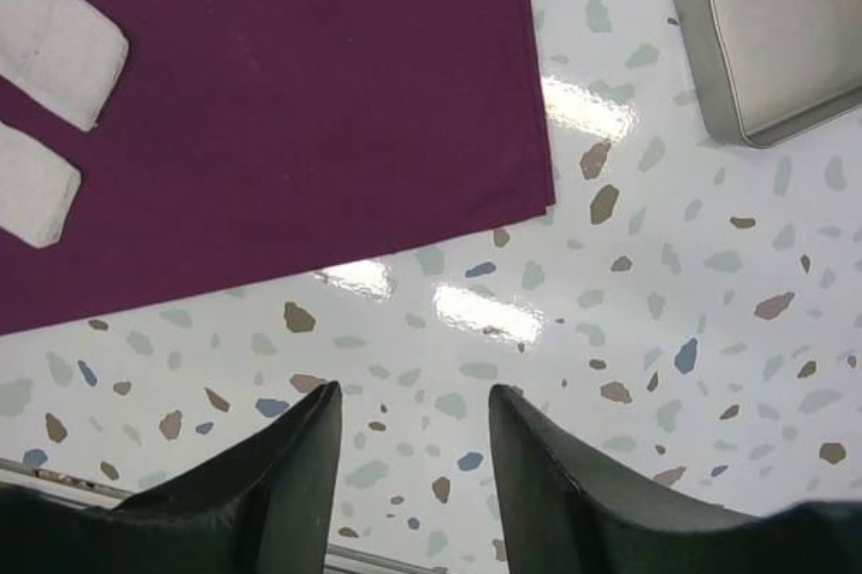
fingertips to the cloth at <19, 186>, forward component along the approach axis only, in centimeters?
14.2cm.
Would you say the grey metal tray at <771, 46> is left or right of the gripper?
Right.
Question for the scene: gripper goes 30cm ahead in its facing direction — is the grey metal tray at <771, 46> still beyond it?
Nope.
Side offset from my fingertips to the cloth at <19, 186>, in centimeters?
19.2cm to the left.
